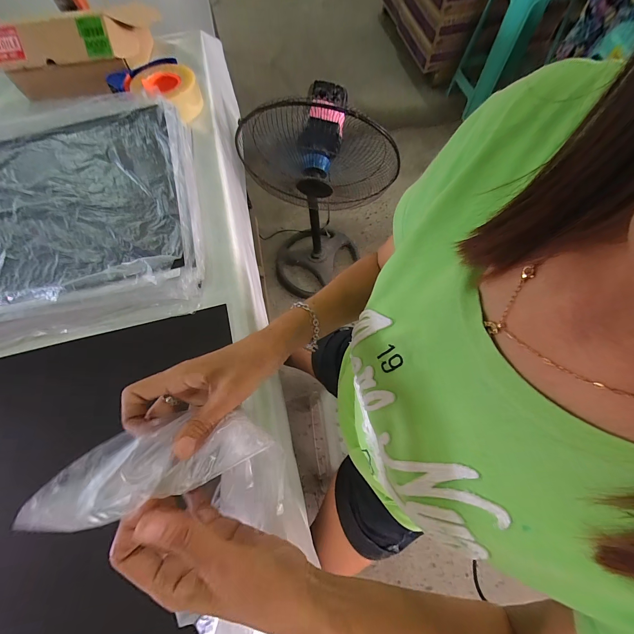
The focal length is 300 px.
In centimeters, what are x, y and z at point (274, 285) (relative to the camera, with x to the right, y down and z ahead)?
(-21.5, -15.9, 151.8)

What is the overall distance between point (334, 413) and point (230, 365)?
45.7cm

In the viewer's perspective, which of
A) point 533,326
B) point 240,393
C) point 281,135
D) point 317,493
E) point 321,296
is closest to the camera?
point 533,326

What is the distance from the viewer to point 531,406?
0.161 m

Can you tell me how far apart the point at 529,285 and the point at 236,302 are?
0.392 meters

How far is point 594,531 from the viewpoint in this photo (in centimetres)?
14.4

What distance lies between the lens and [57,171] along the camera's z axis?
52.4cm

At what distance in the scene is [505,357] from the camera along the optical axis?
172 mm

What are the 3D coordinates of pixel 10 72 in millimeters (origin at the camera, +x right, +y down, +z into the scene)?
(-651, -520, 632)

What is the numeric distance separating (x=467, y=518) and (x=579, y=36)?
2268 mm

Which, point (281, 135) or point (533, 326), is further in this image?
point (281, 135)

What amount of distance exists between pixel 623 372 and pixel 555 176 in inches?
3.95

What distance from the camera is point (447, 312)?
8.17 inches

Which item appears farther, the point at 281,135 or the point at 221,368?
the point at 281,135

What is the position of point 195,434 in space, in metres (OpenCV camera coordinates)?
(-0.092, 0.089, 0.225)

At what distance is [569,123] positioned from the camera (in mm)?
162

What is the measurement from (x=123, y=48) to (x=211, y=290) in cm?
64.2

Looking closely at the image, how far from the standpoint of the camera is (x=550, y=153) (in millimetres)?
168

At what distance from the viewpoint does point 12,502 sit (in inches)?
18.18

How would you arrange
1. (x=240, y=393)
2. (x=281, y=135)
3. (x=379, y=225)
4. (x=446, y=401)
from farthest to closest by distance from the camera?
1. (x=379, y=225)
2. (x=281, y=135)
3. (x=240, y=393)
4. (x=446, y=401)

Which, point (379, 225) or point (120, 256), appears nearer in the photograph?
point (120, 256)

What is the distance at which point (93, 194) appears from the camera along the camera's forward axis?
0.501 m

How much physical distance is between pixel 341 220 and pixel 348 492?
142.0 cm
